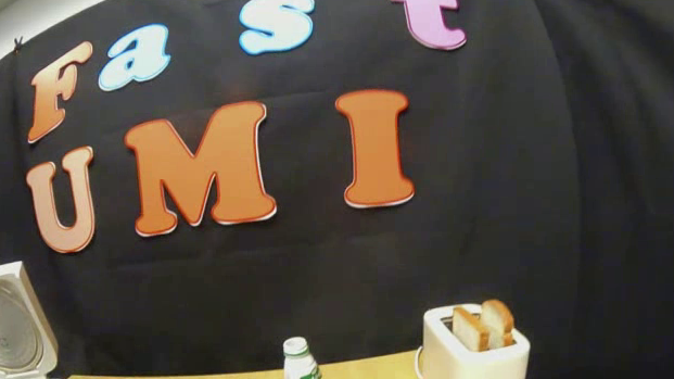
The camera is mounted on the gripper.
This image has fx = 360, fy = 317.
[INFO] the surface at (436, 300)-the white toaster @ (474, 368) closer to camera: the white toaster @ (474, 368)
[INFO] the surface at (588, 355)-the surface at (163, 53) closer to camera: the surface at (588, 355)
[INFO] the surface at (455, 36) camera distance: 81.2 centimeters
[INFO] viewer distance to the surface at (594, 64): 67.5 centimeters
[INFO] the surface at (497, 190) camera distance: 79.3 centimeters
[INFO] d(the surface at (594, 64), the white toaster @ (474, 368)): 88.2 centimeters
